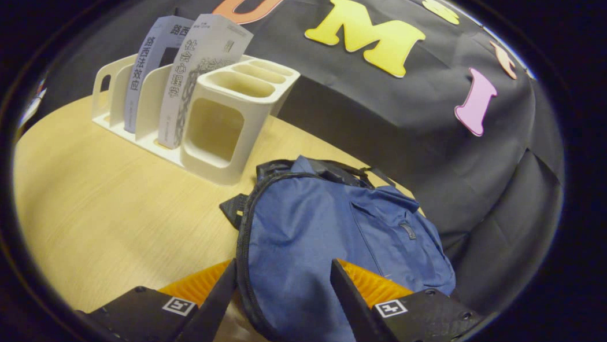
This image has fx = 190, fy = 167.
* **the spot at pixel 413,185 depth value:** 28 inches.
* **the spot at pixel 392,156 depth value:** 27 inches.
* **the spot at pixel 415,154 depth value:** 26 inches.
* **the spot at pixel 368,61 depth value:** 21 inches.
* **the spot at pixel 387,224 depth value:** 12 inches.
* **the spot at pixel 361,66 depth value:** 22 inches.
